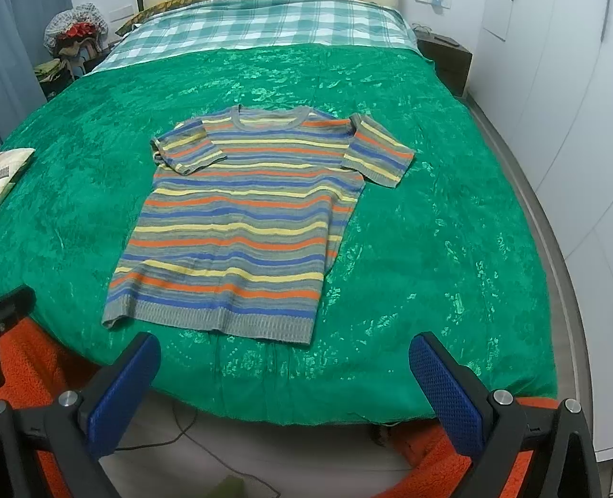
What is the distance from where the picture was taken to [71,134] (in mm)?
647

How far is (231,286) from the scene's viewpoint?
35.6cm

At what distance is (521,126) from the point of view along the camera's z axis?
121.9 centimetres

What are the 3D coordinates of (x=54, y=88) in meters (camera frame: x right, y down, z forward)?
(-1.907, -1.256, 1.370)

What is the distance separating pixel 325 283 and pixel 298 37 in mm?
1244

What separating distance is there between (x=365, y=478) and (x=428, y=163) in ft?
2.492

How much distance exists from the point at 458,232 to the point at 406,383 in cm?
24.8

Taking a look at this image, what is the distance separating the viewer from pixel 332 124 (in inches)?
22.34

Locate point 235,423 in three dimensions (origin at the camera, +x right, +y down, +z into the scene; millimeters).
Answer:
(-177, 460, 661)

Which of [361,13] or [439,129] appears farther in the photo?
[361,13]

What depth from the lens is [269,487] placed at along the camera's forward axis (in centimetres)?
55.9

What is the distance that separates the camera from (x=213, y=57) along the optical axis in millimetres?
965

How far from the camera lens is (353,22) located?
1155mm

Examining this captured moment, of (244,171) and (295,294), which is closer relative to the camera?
(295,294)

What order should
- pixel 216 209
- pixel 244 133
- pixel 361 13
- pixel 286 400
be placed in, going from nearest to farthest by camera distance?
pixel 286 400 < pixel 216 209 < pixel 244 133 < pixel 361 13

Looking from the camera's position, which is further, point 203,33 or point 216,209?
point 203,33

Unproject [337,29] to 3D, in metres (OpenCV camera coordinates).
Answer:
(0.174, -1.059, 1.130)

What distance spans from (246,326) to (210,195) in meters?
0.231

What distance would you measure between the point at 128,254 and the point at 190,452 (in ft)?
1.899

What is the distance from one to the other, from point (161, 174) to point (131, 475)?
81.4 cm

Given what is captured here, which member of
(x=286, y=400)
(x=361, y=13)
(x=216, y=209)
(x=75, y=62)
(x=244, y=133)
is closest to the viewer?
(x=286, y=400)

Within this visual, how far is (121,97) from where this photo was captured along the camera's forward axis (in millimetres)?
773

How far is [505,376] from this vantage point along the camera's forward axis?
276 millimetres
